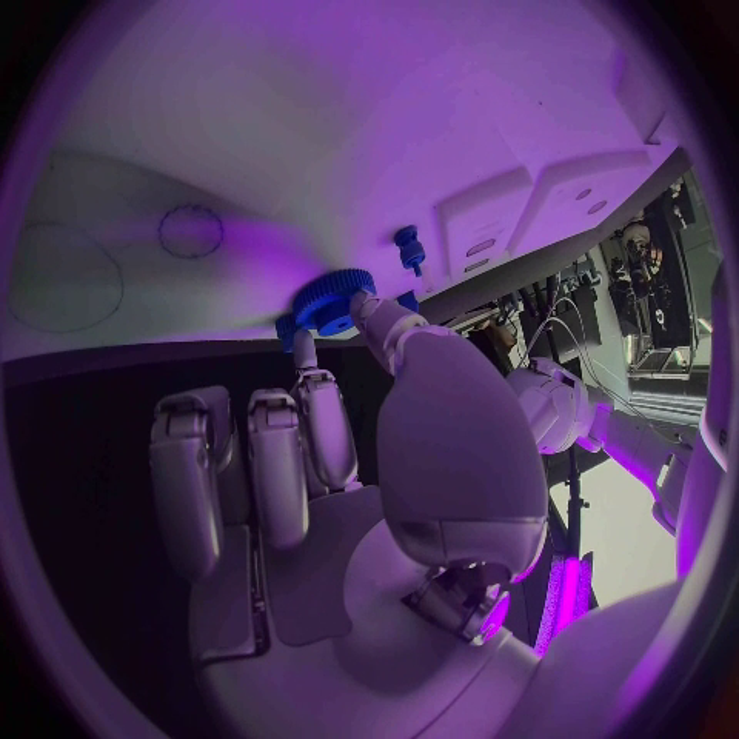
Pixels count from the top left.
<question>I want to know how far the small blue peg @ (410, 248) is from the camera.
[A] 22 cm
[B] 10 cm</question>
<answer>[B]</answer>
<question>I want to know how far the gear @ (331, 300) is from the camera.
[A] 9 cm
[B] 13 cm</question>
<answer>[B]</answer>
<question>I want to know how far the surface at (224, 321) is from the camera.
[A] 5 cm
[B] 24 cm
[C] 11 cm</question>
<answer>[C]</answer>
<question>I want to know how far the surface at (310, 244) is from the camera.
[A] 5 cm
[B] 9 cm
[C] 14 cm
[D] 3 cm</question>
<answer>[B]</answer>
<question>I want to know how far the surface at (227, 250) is from the camera.
[A] 7 cm
[B] 11 cm
[C] 19 cm</question>
<answer>[A]</answer>
<question>I want to know how far the surface at (282, 230) is from the camera.
[A] 11 cm
[B] 5 cm
[C] 7 cm</question>
<answer>[C]</answer>
<question>Is the surface at (421, 225) at less than 5 cm from the camera?
[A] Yes
[B] No</question>
<answer>[B]</answer>
<question>At what distance from the camera does the surface at (364, 140) appear?
[A] 5 cm
[B] 8 cm</question>
<answer>[A]</answer>
